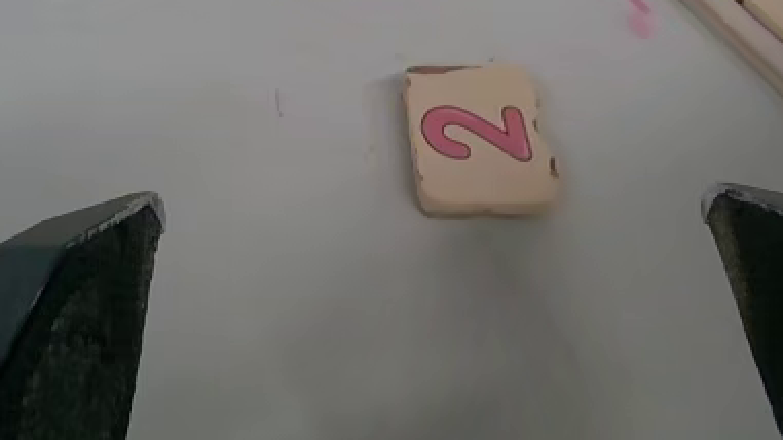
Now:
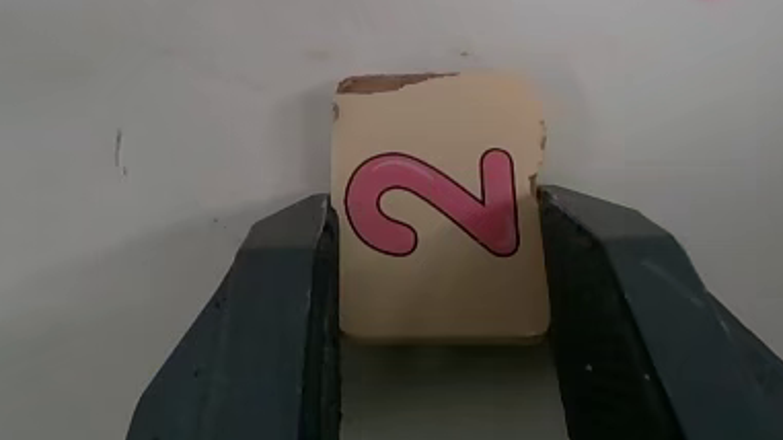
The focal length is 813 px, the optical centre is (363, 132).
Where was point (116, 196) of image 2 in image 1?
[277, 125]
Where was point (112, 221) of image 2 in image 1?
[277, 138]
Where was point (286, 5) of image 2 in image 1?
[376, 24]
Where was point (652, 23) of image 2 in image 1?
[610, 50]
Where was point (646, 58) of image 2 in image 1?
[608, 69]
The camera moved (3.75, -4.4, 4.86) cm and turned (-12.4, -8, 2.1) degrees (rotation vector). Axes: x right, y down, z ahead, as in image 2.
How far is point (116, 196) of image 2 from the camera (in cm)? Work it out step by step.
In image 1: (277, 125)
Lens distortion: small
Without the rotation = (277, 125) rotated by (12.4, 8, -2.1) degrees = (387, -53)
Disparity in x = 387 - 116 = 271 px
Pixels from centre = 387 - 363 = 24 px
Depth = (focal length * move right - pixels from centre * move ahead) / disparity = (813 * 3.75 - 24 * 4.86) / 271 = (3048.75 - 116.64) / 271 = 2932.11 / 271 = 10.8 cm
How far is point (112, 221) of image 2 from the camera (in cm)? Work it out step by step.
In image 1: (277, 138)
Lens distortion: small
Without the rotation = (277, 138) rotated by (12.4, 8, -2.1) degrees = (388, -39)
Disparity in x = 388 - 112 = 276 px
Pixels from centre = 388 - 363 = 25 px
Depth = (focal length * move right - pixels from centre * move ahead) / disparity = (813 * 3.75 - 25 * 4.86) / 276 = (3048.75 - 121.5) / 276 = 2927.25 / 276 = 10.6 cm
